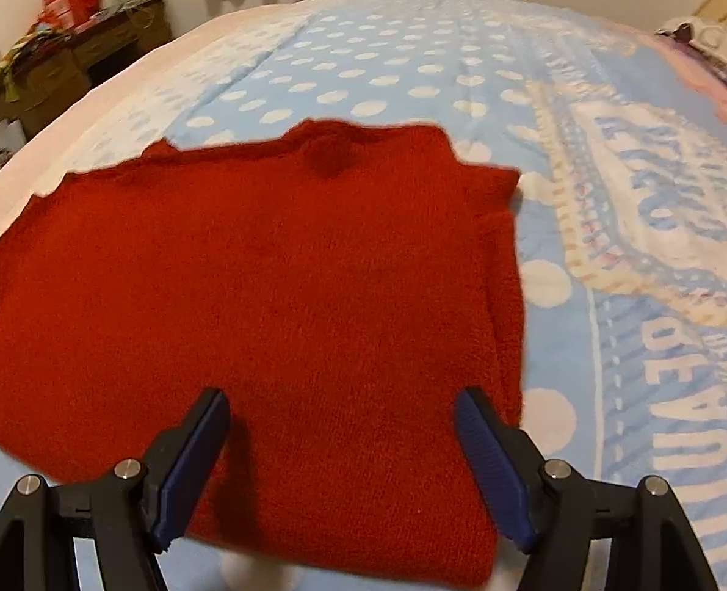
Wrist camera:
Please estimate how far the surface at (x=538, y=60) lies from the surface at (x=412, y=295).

Somewhere around 417 mm.

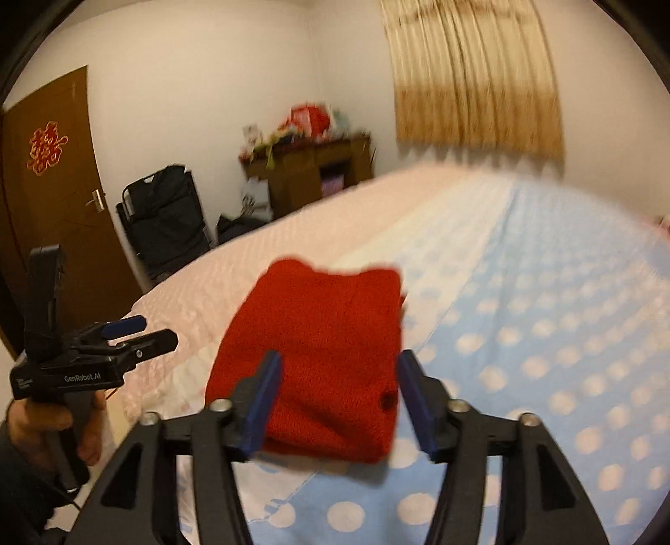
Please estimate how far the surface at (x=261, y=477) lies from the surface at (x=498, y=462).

Somewhere around 218 mm.

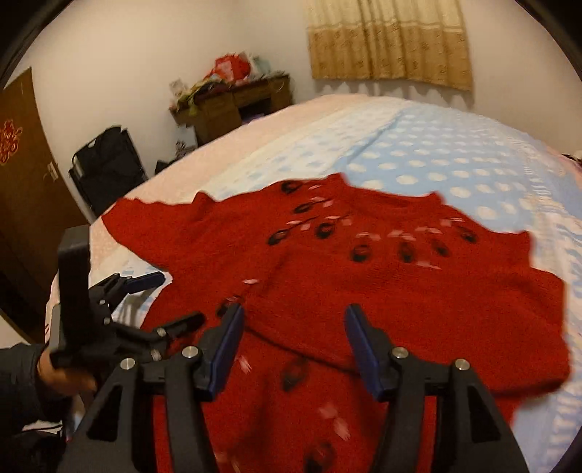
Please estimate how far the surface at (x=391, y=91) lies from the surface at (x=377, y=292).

Somewhere around 1973 mm.

